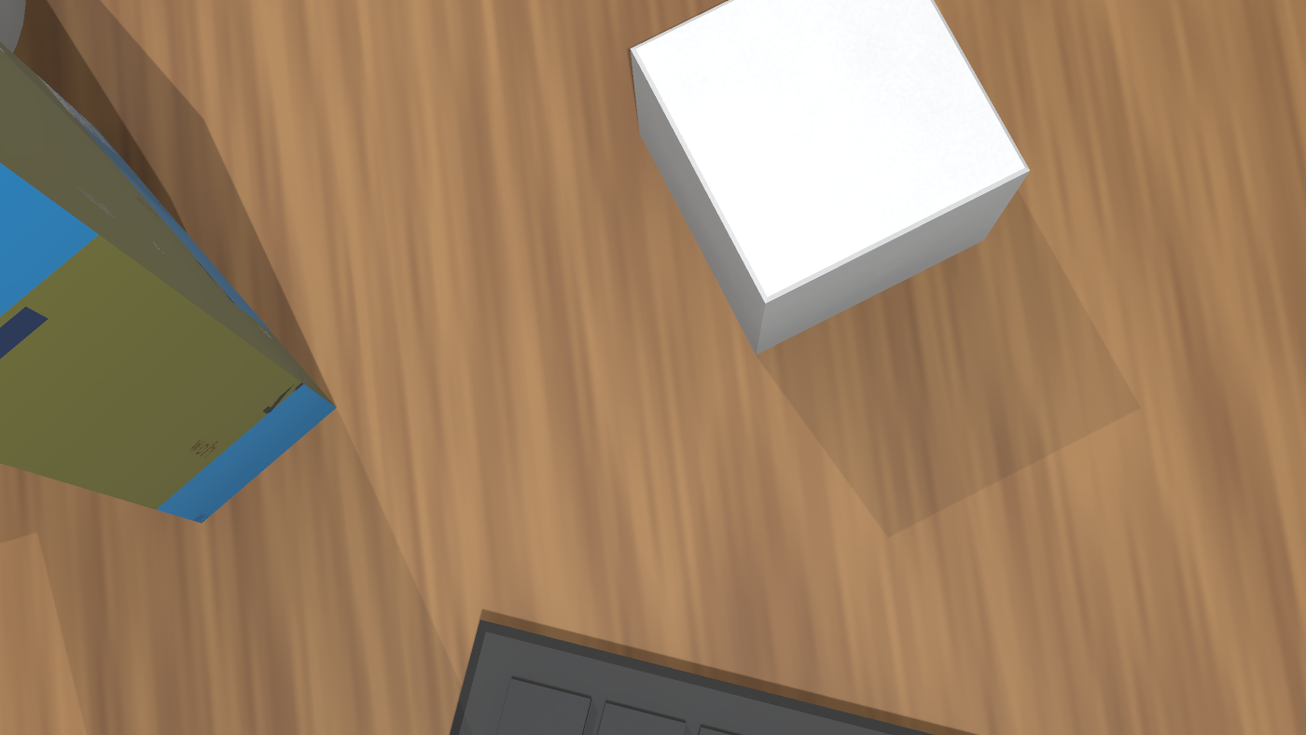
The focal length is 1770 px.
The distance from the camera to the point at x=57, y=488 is 0.370 m.
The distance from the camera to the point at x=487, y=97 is 0.382 m.
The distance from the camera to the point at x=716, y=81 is 0.325 m.
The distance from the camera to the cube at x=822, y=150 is 0.323 m.
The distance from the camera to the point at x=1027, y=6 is 0.383 m.
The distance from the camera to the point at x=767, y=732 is 0.345 m.
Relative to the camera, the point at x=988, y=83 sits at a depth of 0.380 m.
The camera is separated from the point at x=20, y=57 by 0.387 m.
